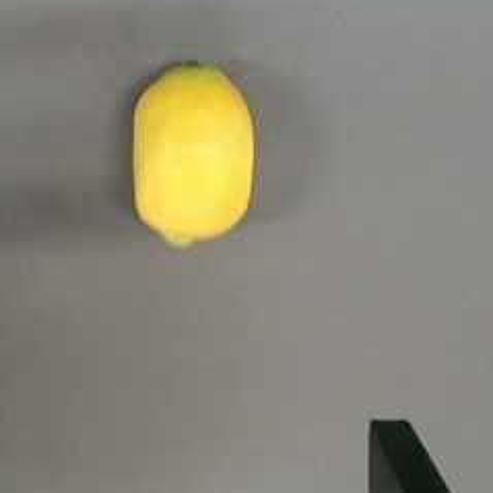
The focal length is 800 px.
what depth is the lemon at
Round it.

0.38 m or so.

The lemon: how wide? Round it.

Roughly 0.06 m.

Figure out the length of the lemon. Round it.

close to 0.09 m

